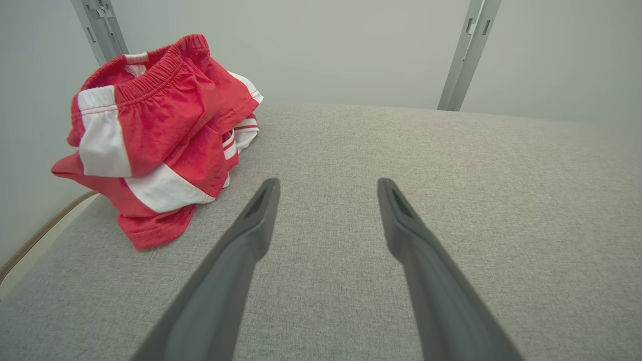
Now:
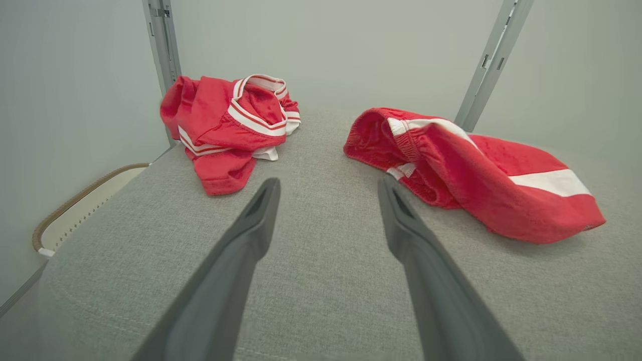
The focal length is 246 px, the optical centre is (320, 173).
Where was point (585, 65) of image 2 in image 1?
[579, 20]
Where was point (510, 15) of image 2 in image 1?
out of view
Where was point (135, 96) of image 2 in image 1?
hidden
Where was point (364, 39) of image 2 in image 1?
[332, 16]
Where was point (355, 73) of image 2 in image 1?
[328, 56]
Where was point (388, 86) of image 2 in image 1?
[366, 66]
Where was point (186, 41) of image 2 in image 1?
[136, 42]
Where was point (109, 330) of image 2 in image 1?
out of view
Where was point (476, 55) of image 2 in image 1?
[459, 21]
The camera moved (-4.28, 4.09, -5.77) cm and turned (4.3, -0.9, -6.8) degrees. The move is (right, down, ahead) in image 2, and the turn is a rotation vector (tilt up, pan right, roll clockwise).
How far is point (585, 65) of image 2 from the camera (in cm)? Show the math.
Same point in image 1: (579, 20)
Lens distortion: too large to triangulate
Depth ≈ 67.0 cm
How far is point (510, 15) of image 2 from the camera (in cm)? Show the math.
Same point in image 1: out of view, so can't triangulate
Depth ≈ 64.4 cm
